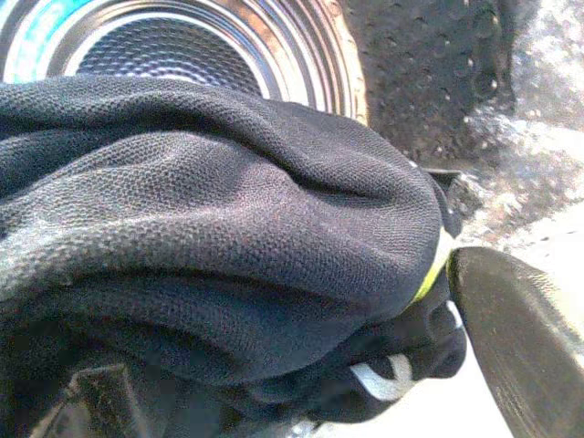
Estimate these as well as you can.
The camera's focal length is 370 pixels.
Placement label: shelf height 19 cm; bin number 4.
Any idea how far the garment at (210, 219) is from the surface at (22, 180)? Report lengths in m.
0.033 m
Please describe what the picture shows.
A bunched dark textured cloth with a yellow-green stripe and white markings lies in front of a round, shiny ridged object, with dark gripper-like parts at the lower edges.
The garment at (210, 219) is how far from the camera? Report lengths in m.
0.058 m
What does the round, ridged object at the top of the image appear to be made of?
It appears to be made of shiny metal.
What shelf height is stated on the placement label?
19 cm
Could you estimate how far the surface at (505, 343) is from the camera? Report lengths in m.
0.069 m
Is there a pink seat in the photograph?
No, there is not.
